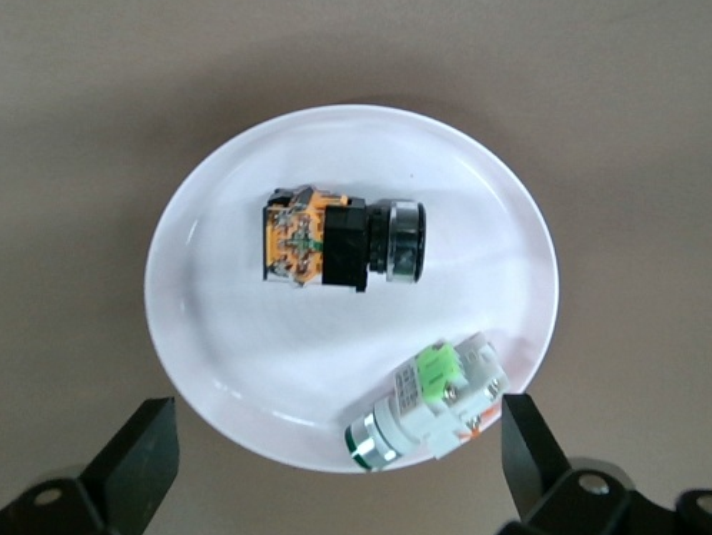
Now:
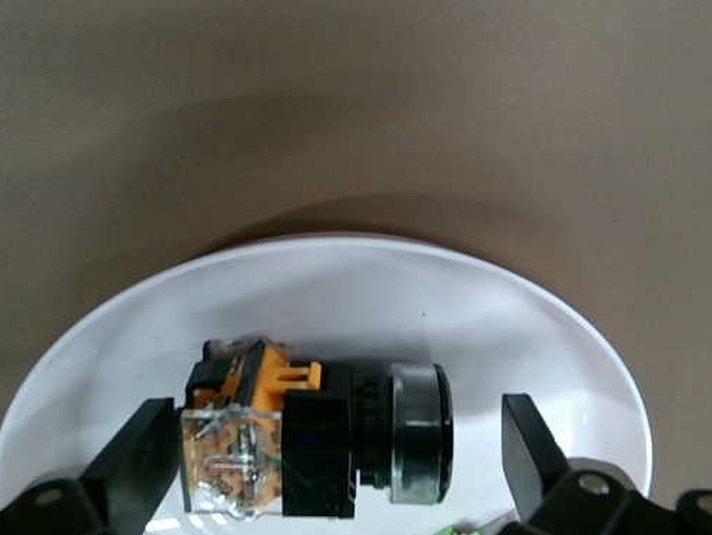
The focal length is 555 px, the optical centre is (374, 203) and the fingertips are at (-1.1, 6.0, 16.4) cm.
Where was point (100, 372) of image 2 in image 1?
[212, 207]
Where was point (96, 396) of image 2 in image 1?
[207, 227]
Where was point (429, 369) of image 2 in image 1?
[414, 205]
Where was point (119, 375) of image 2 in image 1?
[222, 211]
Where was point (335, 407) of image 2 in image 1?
[355, 213]
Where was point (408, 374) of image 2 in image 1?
[400, 207]
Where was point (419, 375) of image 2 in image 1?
[407, 209]
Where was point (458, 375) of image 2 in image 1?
[433, 218]
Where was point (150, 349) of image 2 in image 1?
[242, 193]
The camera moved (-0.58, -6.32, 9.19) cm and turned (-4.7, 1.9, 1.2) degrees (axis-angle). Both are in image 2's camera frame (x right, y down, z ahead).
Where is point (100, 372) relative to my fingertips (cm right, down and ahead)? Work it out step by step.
Same point in image 1: (212, 207)
Lens distortion: small
With the camera's turn undone = (212, 207) rotated by (4.7, -1.9, -1.2) degrees = (191, 165)
Parallax in y = 165 − 372 = -207 px
Pixels from centre = 165 − 203 = -38 px
Depth = (focal length × move down − pixels from centre × move ahead) ÷ parallax = (555 × (-6.32) − (-38) × 9.19) ÷ (-207) = (-3507.6 − (-349.22)) ÷ (-207) = -3158.38 ÷ (-207) = 15.3 cm
Right of the camera = (x − centre x) × depth ÷ focal length = (100 − 374) × 15.3 ÷ 555 = -7.6 cm
Down from the camera = (y − centre y) × depth ÷ focal length = (372 − 203) × 15.3 ÷ 555 = 4.7 cm
Offset = (right, down, depth) − fingertips = (-7.6, 4.7, 15.3) − (-1.1, 6.0, 16.4) = (-6.5, -1.3, -1.1) cm
If I closed now, would that point be between the fingertips? no
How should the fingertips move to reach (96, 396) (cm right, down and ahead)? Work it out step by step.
Same point in image 1: (207, 227)
Lens distortion: small
With the camera's turn undone = (207, 227) rotated by (4.7, -1.9, -1.2) degrees = (187, 185)
Parallax in y = 185 − 396 = -211 px
Pixels from centre = 185 − 203 = -18 px
Depth = (focal length × move down − pixels from centre × move ahead) ÷ parallax = (555 × (-6.32) − (-18) × 9.19) ÷ (-211) = (-3507.6 − (-165.42)) ÷ (-211) = -3342.18 ÷ (-211) = 15.8 cm
Right of the camera = (x − centre x) × depth ÷ focal length = (96 − 374) × 15.8 ÷ 555 = -7.9 cm
Down from the camera = (y − centre y) × depth ÷ focal length = (396 − 203) × 15.8 ÷ 555 = 5.5 cm
Offset = (right, down, depth) − fingertips = (-7.9, 5.5, 15.8) − (-1.1, 6.0, 16.4) = (-6.8, -0.5, -0.6) cm
If I closed now, would that point be between the fingertips? no
